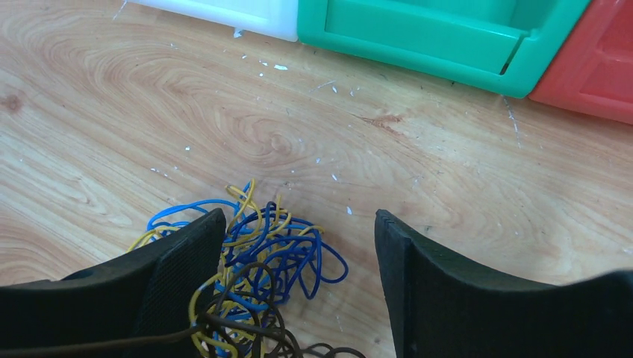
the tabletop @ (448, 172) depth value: 0.18 m
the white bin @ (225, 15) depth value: 0.18 m
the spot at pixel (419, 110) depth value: 0.19 m
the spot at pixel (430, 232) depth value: 0.18 m
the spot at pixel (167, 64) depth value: 0.22 m
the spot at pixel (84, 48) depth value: 0.23 m
